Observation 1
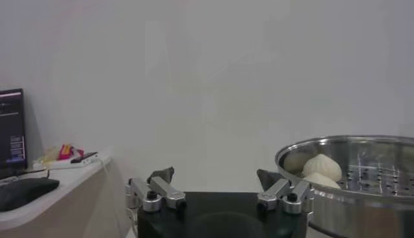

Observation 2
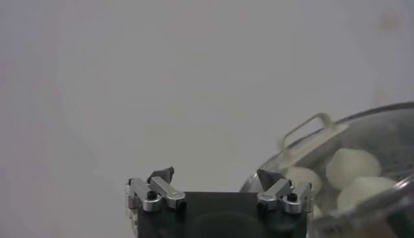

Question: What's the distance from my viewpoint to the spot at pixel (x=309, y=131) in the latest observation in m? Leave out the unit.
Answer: 0.615

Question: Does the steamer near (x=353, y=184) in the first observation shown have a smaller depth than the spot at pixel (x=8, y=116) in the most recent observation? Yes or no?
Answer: Yes.

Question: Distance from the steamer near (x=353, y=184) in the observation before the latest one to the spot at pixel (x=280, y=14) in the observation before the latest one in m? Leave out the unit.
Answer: 0.489

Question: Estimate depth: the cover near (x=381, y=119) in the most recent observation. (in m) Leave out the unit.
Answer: 0.352

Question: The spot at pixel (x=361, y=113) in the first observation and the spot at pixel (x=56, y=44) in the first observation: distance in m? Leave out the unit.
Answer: 0.979

